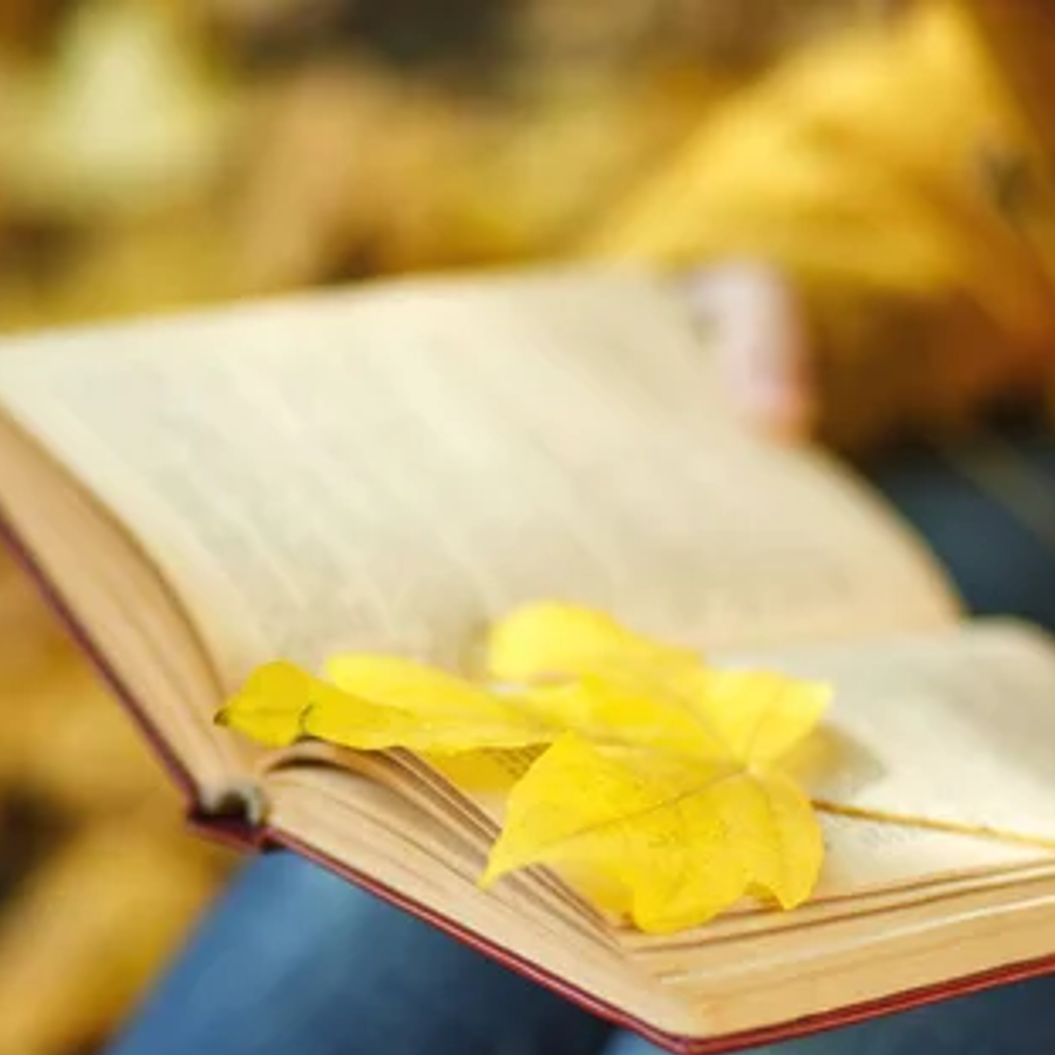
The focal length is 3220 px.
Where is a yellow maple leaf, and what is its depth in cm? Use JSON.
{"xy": [605, 754], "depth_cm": 45.6}
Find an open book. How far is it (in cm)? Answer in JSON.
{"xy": [646, 530], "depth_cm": 55.6}
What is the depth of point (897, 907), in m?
0.450
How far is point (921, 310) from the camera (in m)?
0.693
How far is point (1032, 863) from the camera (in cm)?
46.3
